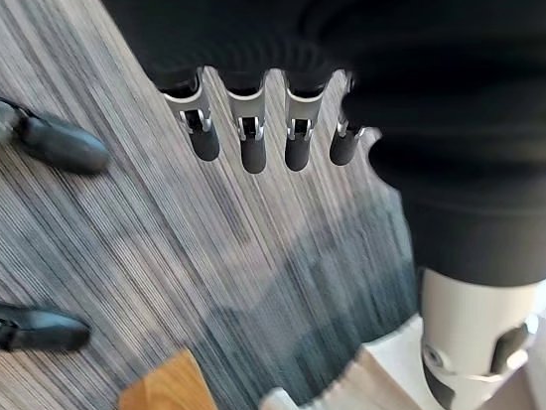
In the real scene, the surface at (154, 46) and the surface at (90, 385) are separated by 25.0 in, point to point.
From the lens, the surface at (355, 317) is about 27.7 in away.
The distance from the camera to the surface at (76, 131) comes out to 19.5 in.
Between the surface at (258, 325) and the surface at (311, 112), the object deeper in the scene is the surface at (258, 325).
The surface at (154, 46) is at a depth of 3.1 in.
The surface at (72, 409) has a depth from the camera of 20.7 in.
